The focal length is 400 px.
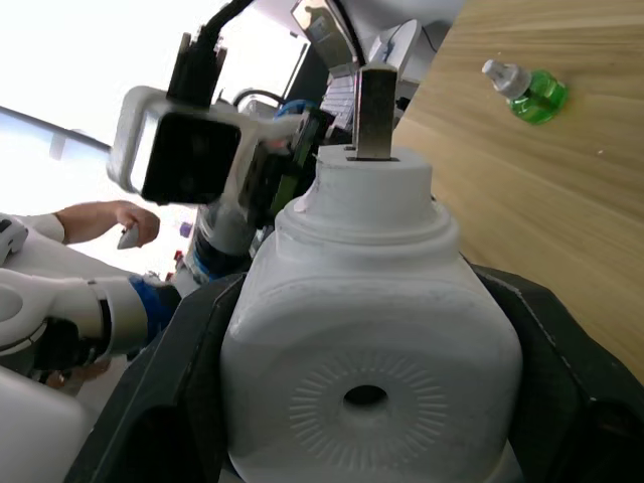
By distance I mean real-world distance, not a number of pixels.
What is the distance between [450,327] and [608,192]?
303mm

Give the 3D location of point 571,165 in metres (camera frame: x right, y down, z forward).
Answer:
(0.213, -0.063, 0.331)

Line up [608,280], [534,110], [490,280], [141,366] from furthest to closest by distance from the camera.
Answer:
[534,110] > [608,280] > [490,280] > [141,366]

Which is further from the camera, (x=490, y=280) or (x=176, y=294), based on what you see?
(x=176, y=294)

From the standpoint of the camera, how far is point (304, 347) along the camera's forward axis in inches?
2.66

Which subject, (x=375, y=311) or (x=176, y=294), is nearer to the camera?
(x=375, y=311)

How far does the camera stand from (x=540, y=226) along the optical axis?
33.9 centimetres

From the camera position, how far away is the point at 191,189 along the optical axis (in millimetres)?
174

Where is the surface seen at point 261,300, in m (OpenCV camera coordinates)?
(-0.011, 0.011, 0.067)

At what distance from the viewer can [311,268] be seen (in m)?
0.070

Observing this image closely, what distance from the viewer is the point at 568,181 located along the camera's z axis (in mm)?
328

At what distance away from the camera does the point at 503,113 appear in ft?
1.416

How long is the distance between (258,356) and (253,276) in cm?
1.7

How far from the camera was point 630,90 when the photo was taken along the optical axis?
0.305 m

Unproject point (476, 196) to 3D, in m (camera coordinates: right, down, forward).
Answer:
(0.168, -0.046, 0.427)

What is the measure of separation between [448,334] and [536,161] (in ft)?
1.188

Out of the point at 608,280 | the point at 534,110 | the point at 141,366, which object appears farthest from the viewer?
the point at 534,110

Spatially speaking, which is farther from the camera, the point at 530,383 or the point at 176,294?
the point at 176,294

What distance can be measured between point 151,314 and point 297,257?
0.943ft

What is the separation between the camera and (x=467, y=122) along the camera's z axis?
0.488 meters

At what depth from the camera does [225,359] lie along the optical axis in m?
0.069

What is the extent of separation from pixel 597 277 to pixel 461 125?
0.280 m
